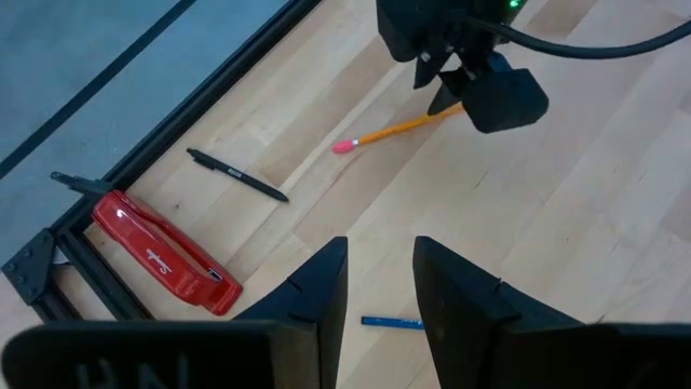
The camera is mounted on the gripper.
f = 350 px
To retreat from the red stapler, should a gripper at the image's centre head left or right in the picture?
Answer: Right.
Suppose the planner flips the frame vertically. Which side, right or left, holds the red stapler?
Answer: Left.
